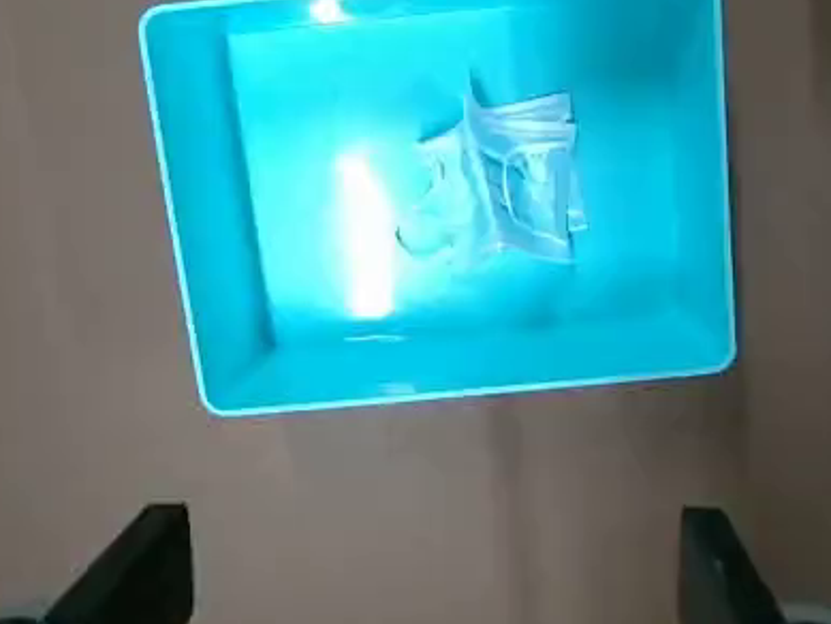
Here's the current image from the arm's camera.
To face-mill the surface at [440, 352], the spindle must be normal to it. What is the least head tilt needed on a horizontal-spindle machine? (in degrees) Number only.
6

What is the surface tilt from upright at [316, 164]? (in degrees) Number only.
90

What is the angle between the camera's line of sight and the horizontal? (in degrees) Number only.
74

